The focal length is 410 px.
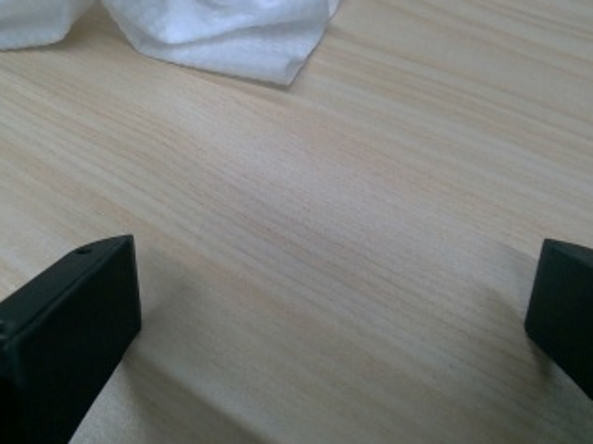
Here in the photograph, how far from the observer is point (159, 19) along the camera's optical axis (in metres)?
0.133

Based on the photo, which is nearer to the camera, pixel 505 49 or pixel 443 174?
pixel 443 174

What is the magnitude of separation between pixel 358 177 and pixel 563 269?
0.057 metres

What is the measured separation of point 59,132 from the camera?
12.3cm

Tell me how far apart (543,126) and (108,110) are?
0.445 ft

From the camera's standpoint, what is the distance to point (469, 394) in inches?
3.58

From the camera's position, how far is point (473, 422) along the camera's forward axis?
0.290 feet

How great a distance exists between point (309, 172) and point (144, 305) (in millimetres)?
57

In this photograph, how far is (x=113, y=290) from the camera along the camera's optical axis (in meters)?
0.068

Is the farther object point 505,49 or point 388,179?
point 505,49

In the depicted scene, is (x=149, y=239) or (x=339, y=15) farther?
(x=339, y=15)

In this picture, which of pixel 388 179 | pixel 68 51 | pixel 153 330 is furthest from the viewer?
pixel 68 51

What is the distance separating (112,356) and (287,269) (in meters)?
0.046

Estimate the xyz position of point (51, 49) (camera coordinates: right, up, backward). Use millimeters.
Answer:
(-85, 60, -139)

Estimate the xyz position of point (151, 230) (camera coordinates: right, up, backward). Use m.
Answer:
(-0.038, -0.002, -0.107)

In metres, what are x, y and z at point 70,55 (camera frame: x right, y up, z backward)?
(-0.077, 0.057, -0.138)

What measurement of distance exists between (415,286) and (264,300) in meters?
0.037

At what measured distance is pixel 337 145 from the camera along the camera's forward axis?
122 millimetres

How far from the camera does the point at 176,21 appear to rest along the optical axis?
134 mm

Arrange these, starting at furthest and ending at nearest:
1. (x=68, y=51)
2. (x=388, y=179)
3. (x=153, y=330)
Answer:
(x=68, y=51) → (x=388, y=179) → (x=153, y=330)

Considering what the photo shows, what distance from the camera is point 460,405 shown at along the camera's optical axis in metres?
0.090

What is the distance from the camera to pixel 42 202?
0.363 ft
